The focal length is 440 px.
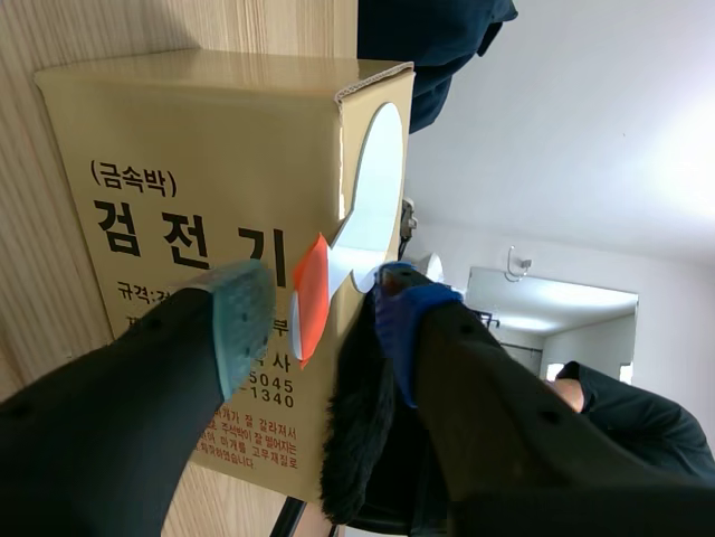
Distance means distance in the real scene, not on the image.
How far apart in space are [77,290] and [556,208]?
6.792 ft

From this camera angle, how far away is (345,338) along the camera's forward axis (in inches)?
6.02

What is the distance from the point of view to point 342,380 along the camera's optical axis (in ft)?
0.507

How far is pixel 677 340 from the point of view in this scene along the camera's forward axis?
7.031 feet

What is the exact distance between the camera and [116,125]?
0.437 ft

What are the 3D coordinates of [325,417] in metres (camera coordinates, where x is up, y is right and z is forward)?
(-0.057, -0.015, 0.163)

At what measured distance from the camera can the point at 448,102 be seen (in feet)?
4.697

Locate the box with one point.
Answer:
(168, 157)

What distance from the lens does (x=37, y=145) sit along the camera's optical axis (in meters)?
0.141

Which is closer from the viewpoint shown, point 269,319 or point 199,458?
point 269,319

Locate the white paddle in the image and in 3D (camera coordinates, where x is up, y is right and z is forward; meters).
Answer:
[373, 169], at (0.032, 0.003, 0.147)

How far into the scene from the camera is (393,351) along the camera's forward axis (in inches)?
4.01

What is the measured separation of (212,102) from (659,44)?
4.143 feet

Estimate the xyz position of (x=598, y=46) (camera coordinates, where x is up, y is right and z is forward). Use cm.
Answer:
(54.5, 58.0, 107.2)

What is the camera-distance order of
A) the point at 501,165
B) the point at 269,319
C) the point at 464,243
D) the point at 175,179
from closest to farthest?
1. the point at 269,319
2. the point at 175,179
3. the point at 501,165
4. the point at 464,243

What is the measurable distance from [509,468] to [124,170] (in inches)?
5.51

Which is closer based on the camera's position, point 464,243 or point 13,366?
point 13,366

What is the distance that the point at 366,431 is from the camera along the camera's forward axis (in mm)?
177

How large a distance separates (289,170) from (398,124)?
0.062 metres
